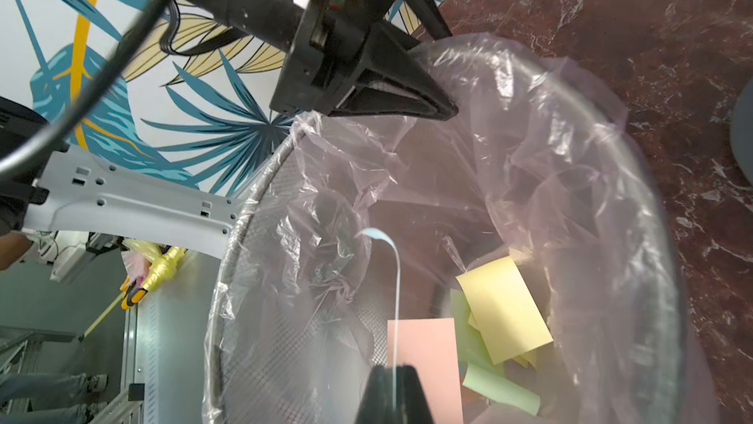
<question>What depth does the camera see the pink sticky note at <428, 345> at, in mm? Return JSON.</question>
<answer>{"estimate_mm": 257}</answer>
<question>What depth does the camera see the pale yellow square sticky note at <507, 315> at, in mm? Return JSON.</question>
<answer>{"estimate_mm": 296}</answer>
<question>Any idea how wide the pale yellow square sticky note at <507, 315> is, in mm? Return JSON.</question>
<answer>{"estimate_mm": 53}</answer>
